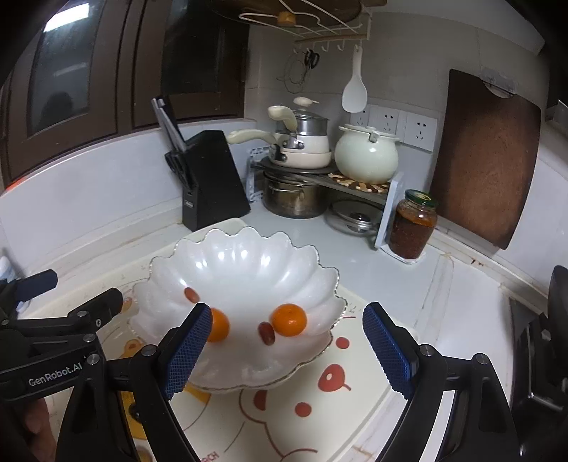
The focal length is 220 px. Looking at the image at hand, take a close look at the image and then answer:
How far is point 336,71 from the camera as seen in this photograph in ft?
1.66

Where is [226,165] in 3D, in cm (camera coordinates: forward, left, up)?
(47.0, 14.0, 18.2)

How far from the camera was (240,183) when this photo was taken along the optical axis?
525mm

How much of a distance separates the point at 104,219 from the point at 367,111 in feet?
2.46

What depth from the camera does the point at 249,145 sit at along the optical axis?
1.835 ft

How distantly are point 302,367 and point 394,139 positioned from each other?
1.630 ft

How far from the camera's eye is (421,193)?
43.3 centimetres

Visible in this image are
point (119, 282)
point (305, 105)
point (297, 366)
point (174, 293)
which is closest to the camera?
point (297, 366)

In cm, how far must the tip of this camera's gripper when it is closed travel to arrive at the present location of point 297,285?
22.1

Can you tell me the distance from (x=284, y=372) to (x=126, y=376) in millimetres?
166

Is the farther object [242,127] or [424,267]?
[242,127]

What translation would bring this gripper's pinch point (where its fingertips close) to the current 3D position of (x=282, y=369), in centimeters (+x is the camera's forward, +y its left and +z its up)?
(9.1, 0.7, -10.6)

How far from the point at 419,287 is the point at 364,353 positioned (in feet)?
0.69

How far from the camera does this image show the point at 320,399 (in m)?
0.21

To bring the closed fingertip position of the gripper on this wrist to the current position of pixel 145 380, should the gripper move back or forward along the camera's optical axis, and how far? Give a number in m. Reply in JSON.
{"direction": "back", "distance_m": 0.076}

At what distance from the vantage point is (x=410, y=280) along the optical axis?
1.330 feet

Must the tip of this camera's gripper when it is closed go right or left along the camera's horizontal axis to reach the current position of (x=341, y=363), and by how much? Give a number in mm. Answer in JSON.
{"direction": "right", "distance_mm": 71}

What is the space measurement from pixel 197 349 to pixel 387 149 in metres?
0.50

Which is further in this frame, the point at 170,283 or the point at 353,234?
the point at 353,234

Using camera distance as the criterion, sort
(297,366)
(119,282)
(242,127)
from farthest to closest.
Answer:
(242,127), (119,282), (297,366)

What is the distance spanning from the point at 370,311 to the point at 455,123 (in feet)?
1.77

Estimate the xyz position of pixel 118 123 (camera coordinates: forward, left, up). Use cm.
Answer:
(35.6, 41.7, 29.9)

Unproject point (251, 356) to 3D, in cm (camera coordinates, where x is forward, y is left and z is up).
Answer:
(25.1, 4.5, -14.2)

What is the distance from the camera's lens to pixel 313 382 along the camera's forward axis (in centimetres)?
23.2

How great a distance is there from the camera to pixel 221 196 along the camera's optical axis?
498 mm

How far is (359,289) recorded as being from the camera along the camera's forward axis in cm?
38.2

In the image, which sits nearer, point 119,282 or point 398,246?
point 119,282
